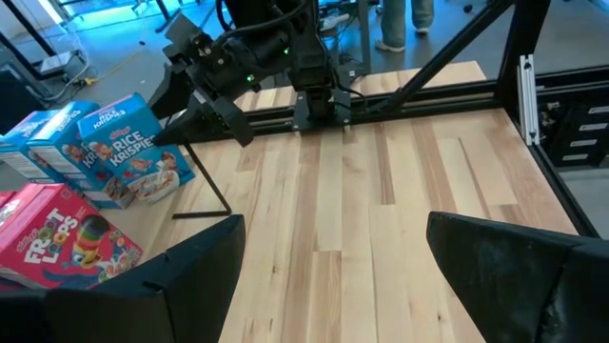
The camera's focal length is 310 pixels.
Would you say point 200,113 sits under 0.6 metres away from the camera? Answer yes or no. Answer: Yes.
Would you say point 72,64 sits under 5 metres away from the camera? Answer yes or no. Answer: Yes.
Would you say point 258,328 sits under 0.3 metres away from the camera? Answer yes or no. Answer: No.
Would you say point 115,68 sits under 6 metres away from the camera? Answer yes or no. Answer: Yes.
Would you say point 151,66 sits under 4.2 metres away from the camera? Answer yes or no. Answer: Yes.
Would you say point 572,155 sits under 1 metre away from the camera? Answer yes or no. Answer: Yes.
